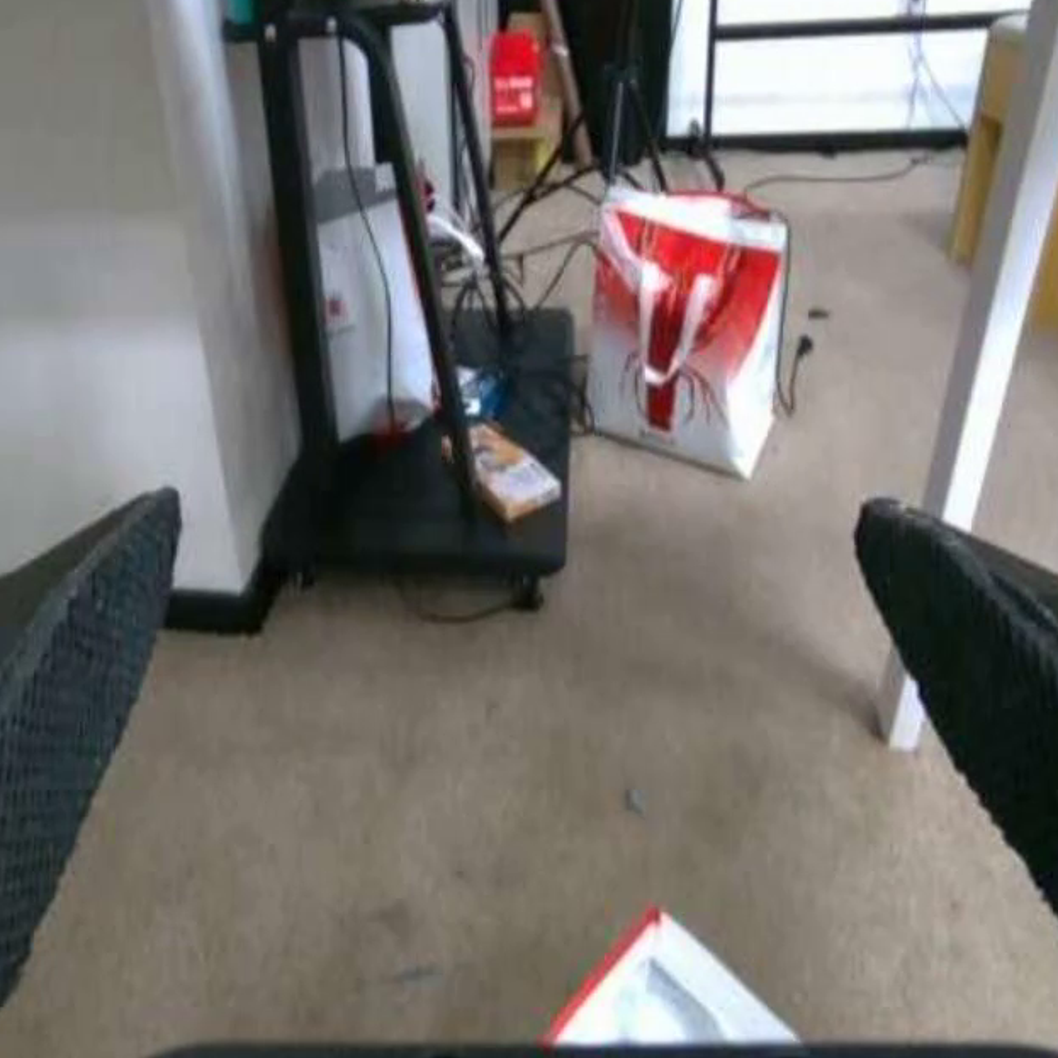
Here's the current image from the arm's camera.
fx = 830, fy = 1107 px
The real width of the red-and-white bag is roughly 1 ft.
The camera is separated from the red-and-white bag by 4 ft.
